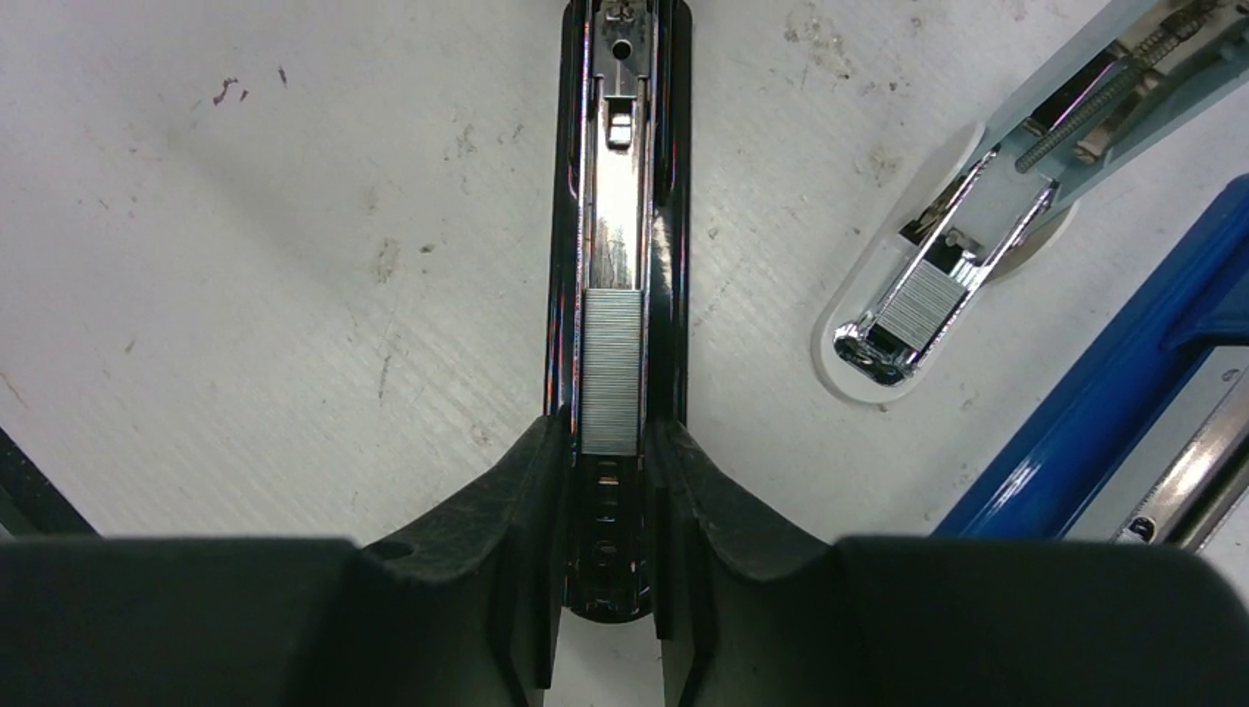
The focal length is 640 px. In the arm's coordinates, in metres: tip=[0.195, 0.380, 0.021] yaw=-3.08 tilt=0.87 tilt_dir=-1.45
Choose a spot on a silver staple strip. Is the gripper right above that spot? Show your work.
Silver staple strip: pixel (613, 305)
Spot straight below the gripper: (606, 430)
Error right in the picture: about 0.002 m
Error up in the picture: about 0.029 m
Picture right, in the arm's axes = (cos(yaw), sin(yaw)) = (cos(-3.08), sin(-3.08)) = (-0.998, -0.062)
Picture up, in the arm's axes = (-sin(yaw), cos(yaw)) = (0.062, -0.998)
Move = error right * picture right + error up * picture up = 0.002 * (-0.998, -0.062) + 0.029 * (0.062, -0.998) = (0.000, -0.029) m
Target = tip + move = (0.195, 0.380) + (0.000, -0.029) = (0.195, 0.351) m
Length of the move = sqrt(0.000^2 + (-0.029)^2) = 0.029 m
Lined up (within 0.02 m)? 0.029 >= 0.02, so no
